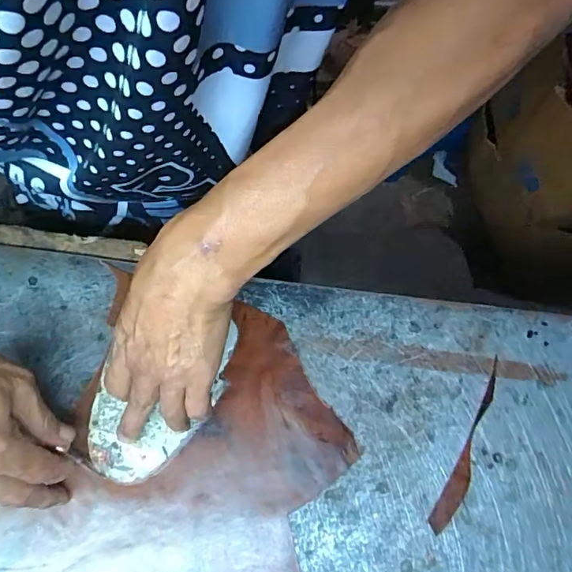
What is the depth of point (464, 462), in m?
0.372
